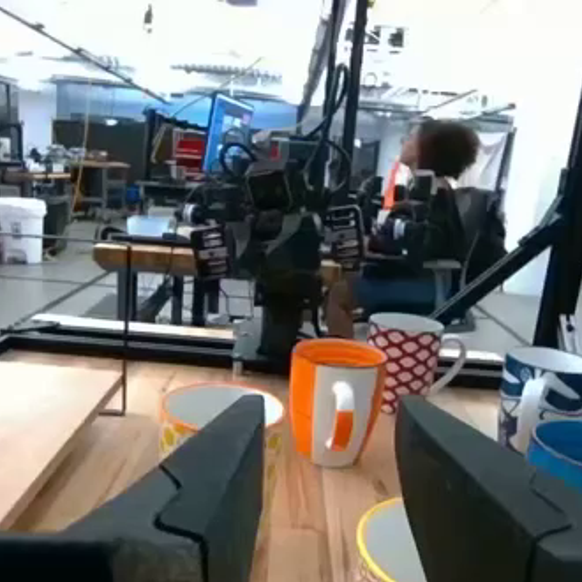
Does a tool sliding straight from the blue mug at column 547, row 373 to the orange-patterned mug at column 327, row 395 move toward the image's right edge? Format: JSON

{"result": "no"}

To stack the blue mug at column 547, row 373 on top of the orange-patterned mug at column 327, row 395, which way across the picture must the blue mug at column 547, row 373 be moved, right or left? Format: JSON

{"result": "left"}

